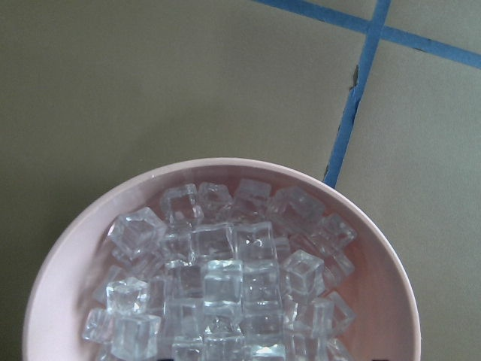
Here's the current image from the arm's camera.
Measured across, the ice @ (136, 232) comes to 28 millimetres.
